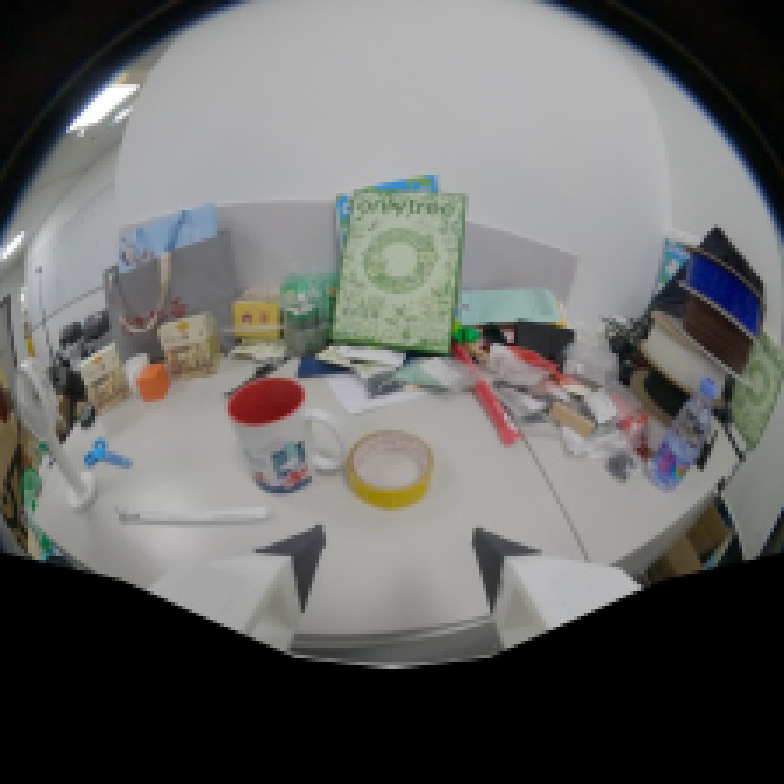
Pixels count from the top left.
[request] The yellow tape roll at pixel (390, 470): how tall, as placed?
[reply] around 3.2 cm
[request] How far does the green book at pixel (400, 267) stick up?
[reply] around 28.0 cm
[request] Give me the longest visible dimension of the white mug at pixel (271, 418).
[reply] around 12.1 cm
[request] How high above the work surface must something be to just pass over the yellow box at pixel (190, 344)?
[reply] around 10.8 cm
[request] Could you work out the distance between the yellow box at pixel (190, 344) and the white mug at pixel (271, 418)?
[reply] around 27.7 cm
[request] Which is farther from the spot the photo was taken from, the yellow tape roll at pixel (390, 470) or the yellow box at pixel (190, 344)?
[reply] the yellow box
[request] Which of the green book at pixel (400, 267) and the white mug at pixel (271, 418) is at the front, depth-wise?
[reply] the white mug
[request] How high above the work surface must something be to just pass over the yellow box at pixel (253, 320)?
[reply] around 10.4 cm
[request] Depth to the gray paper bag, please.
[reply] around 45.1 cm
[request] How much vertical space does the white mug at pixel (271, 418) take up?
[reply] around 9.5 cm
